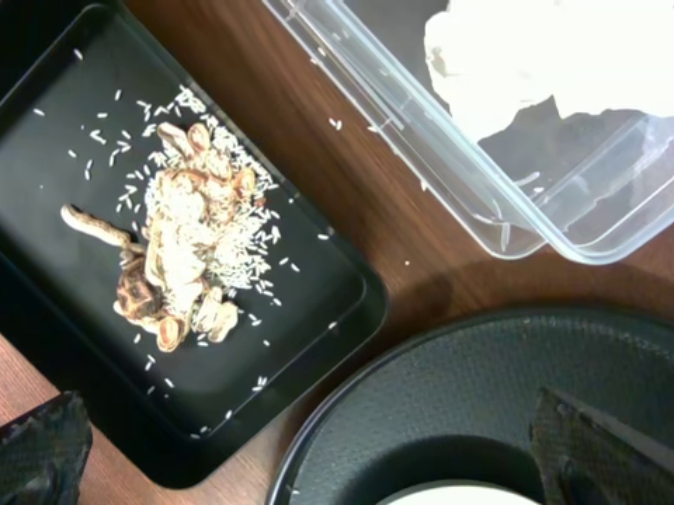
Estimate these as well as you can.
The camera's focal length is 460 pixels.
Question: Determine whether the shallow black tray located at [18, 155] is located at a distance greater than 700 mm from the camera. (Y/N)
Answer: N.

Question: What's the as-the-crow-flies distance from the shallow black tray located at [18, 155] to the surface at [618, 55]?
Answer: Roughly 343 mm.

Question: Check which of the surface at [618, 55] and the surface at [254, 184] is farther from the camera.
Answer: The surface at [254, 184].

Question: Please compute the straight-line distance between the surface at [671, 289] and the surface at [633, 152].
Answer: Roughly 92 mm.

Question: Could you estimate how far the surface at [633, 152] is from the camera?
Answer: Roughly 281 mm.

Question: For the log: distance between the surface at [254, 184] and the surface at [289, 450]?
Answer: Roughly 178 mm.

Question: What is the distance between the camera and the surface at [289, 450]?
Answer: Roughly 304 mm.

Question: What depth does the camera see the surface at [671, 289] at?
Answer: Roughly 297 mm.

